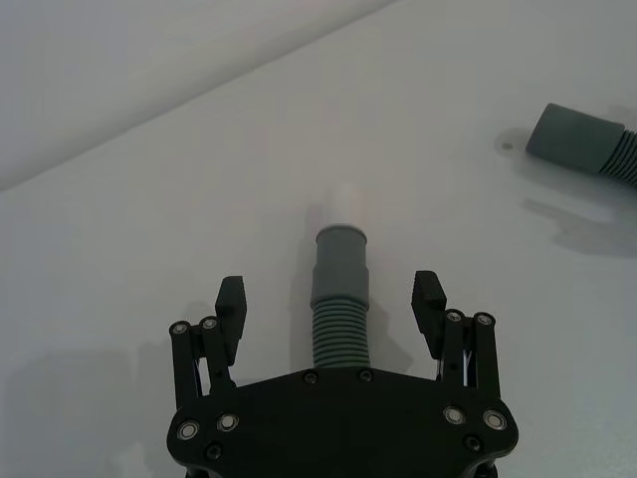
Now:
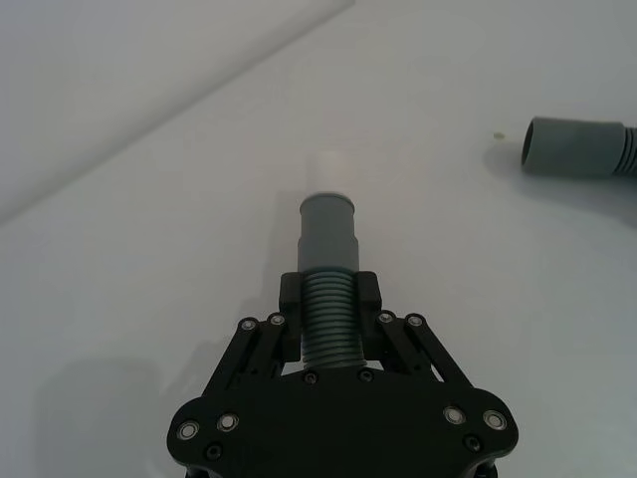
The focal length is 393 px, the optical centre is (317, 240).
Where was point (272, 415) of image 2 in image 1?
on the gripper
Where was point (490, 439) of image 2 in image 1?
on the gripper
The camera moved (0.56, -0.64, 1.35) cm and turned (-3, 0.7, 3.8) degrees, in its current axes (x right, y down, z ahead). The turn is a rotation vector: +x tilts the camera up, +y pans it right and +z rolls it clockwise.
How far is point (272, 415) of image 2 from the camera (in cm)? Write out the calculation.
Same point in image 1: it moves with the camera, so can't triangulate
Depth ≈ 9.0 cm
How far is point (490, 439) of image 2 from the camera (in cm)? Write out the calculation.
Same point in image 1: it moves with the camera, so can't triangulate
Depth ≈ 8.3 cm
